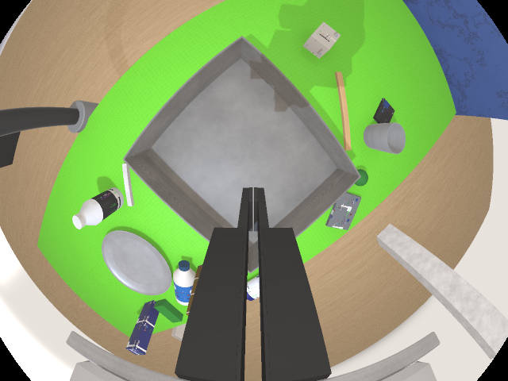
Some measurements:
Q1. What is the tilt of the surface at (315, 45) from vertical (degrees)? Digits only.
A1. 0

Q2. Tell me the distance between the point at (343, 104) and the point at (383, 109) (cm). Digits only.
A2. 13.6

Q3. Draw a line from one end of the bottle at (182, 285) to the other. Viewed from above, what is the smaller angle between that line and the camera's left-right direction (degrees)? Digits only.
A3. 80

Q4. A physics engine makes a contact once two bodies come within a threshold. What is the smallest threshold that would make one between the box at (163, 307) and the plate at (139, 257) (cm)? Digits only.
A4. 4.0

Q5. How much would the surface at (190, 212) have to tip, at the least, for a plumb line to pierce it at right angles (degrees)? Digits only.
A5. 90

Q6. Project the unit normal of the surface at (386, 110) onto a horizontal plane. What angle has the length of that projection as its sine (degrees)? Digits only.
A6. 0

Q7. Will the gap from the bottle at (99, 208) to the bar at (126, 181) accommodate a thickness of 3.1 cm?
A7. No.

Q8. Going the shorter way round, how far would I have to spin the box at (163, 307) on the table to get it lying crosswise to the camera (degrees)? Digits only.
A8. 63

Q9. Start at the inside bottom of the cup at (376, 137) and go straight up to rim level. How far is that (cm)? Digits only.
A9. 8.6

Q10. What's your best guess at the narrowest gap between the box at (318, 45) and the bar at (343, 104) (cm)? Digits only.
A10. 5.0

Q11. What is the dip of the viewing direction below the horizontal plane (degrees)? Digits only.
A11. 73

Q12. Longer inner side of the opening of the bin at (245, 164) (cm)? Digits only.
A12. 33.7

